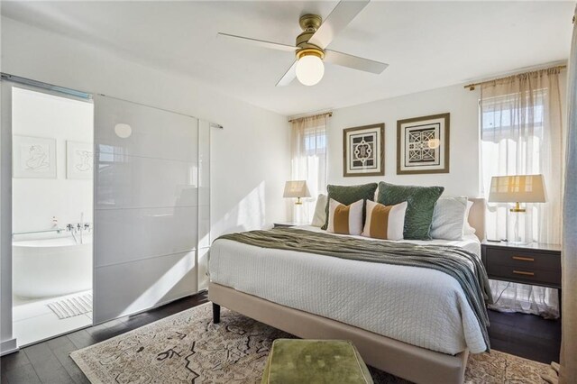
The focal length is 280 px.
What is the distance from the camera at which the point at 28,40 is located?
2.23 meters

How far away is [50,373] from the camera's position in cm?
187

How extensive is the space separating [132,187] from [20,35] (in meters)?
1.43

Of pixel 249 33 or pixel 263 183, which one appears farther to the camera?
pixel 263 183

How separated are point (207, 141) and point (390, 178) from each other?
2494mm

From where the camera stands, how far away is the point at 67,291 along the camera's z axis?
11.2ft

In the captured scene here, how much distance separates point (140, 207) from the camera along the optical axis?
291 centimetres

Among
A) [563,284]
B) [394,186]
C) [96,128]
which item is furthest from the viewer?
[394,186]

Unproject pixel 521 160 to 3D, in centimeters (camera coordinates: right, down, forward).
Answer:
(243, -32, 295)

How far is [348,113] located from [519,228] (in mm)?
2567

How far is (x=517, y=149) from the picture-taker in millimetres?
2957

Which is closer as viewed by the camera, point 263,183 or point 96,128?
point 96,128

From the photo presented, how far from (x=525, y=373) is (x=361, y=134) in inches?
123

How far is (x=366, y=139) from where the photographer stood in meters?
4.11

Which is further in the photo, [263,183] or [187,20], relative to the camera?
[263,183]

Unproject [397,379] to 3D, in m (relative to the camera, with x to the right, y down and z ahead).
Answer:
(0.69, 1.19, 1.79)

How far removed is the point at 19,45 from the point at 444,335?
3503mm

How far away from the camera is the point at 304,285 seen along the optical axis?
75.7 inches

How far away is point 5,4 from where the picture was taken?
199 centimetres

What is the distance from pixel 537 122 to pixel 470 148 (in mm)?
627

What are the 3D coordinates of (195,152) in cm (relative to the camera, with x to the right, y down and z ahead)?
(-113, -47, 342)

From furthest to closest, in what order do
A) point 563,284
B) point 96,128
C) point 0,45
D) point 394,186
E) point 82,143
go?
point 82,143
point 394,186
point 96,128
point 0,45
point 563,284

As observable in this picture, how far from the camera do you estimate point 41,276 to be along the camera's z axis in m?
3.25
